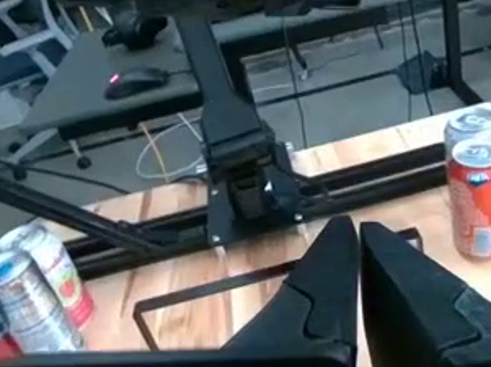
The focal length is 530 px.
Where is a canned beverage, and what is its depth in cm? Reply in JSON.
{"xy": [480, 167], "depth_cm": 52.4}
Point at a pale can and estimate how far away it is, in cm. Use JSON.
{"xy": [31, 237], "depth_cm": 56.1}
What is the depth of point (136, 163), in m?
2.737
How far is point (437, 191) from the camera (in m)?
0.699
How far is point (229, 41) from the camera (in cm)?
98.8
